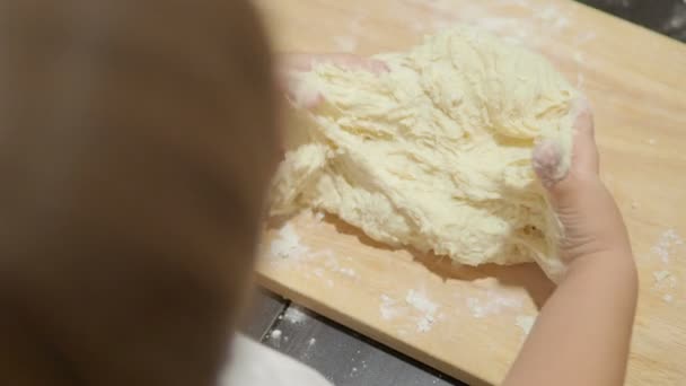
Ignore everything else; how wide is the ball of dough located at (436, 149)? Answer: About 0.210 m across.
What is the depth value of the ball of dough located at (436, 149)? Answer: It's 0.772 m away.
